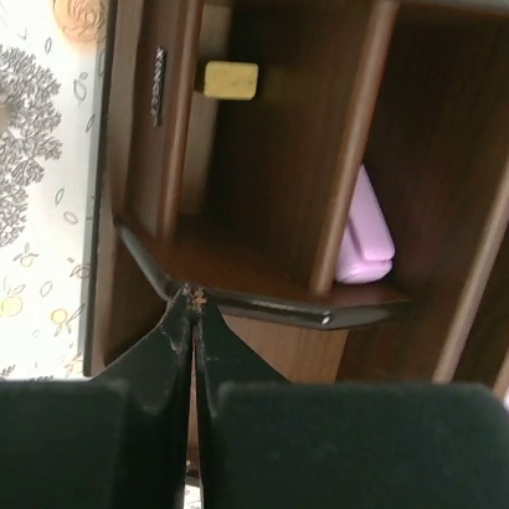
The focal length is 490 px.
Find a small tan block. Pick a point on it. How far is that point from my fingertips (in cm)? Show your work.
Where the fingertips would meet: pixel (192, 289), depth ≈ 14.9 cm
Small tan block: pixel (230, 81), depth ≈ 18.5 cm
Forward = object depth - fingertip depth = 18.5 - 14.9 = 3.6 cm
Right of the fingertips ≈ 1.4 cm
Down from the fingertips ≈ -7.4 cm
Distance = √(forward² + right² + down²) = √(3.6² + 1.4² + (-7.4)²) = 8.3 cm
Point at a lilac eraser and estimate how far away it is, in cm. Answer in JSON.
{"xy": [365, 255], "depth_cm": 16.8}
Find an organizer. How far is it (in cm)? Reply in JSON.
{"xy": [440, 78], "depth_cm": 16.1}
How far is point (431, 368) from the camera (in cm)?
16.7
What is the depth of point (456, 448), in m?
0.031
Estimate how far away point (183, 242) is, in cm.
19.3
